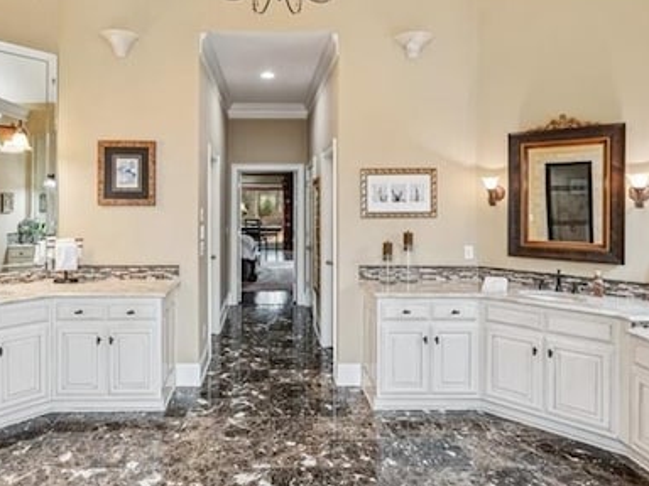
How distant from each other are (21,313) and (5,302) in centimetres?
14

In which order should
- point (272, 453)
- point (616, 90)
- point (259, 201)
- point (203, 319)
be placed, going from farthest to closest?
1. point (259, 201)
2. point (203, 319)
3. point (616, 90)
4. point (272, 453)

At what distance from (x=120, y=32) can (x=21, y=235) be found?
74.0 inches

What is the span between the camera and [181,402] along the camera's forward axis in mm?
4002

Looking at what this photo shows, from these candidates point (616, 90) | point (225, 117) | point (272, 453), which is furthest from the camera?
point (225, 117)

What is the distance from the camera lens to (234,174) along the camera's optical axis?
7723 mm

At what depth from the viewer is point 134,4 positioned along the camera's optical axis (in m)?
4.03

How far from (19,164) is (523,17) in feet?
14.3

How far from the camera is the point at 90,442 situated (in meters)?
3.27

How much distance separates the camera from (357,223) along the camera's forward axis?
4.45 meters

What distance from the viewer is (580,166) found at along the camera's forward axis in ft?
13.3

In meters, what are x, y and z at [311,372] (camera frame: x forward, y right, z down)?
(4.84, -0.15, 1.22)

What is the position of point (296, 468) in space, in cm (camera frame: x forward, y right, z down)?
(310, -19, 135)

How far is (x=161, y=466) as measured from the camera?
9.97 feet

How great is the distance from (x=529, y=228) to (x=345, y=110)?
6.00 feet

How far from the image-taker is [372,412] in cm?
398

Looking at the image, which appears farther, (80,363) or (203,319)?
(203,319)

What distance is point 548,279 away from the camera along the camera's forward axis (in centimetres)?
423

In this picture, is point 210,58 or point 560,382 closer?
point 560,382

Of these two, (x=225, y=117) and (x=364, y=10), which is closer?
(x=364, y=10)

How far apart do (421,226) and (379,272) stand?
55 cm

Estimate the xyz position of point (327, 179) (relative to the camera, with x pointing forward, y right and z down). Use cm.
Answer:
(524, 1, -68)

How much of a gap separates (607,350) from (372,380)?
5.43 ft
